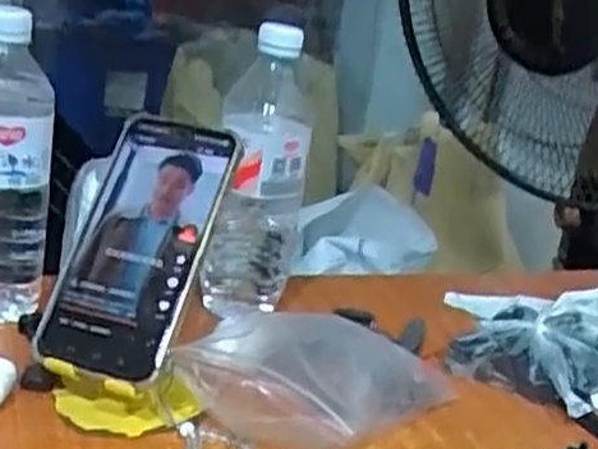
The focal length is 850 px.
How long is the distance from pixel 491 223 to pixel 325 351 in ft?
3.300

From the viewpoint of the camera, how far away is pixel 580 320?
2.213ft

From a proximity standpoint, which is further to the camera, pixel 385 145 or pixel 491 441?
pixel 385 145

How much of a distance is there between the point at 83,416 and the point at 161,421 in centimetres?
4.6

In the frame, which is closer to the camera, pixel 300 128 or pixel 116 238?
pixel 116 238

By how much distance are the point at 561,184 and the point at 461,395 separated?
462 millimetres

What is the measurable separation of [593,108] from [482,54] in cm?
23.6

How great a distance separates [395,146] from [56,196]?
0.896 meters

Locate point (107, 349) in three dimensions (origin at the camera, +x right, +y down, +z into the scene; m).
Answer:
(-0.110, 0.072, 0.499)

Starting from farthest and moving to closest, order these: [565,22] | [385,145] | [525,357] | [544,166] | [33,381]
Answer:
1. [385,145]
2. [544,166]
3. [565,22]
4. [525,357]
5. [33,381]

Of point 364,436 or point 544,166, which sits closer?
point 364,436

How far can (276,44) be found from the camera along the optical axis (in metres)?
0.620

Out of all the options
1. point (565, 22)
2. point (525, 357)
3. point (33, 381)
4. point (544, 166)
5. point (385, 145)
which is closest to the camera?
point (33, 381)

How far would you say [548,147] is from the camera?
0.976 metres

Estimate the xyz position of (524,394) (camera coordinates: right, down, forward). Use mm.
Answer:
(169, 127, 626)

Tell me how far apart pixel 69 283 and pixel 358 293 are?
347 millimetres

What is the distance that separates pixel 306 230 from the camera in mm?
1439

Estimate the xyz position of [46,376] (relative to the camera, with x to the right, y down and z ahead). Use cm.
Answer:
(-15.3, 9.2, 52.7)

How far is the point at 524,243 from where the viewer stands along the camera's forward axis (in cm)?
152.8

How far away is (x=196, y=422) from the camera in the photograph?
522 mm

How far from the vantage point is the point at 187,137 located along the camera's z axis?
54.5 centimetres

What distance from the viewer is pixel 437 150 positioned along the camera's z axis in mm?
1619

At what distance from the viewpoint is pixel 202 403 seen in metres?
0.530
